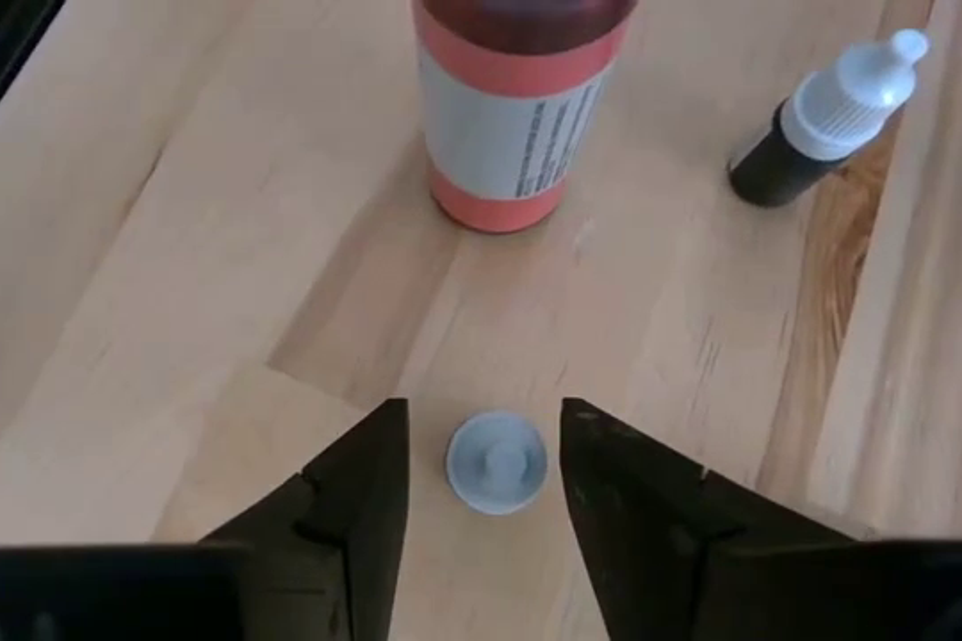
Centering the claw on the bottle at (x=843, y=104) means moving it 67 mm to the right and 56 mm up.
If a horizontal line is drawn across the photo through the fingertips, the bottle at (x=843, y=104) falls above it.
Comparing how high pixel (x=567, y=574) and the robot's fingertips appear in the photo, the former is lower.
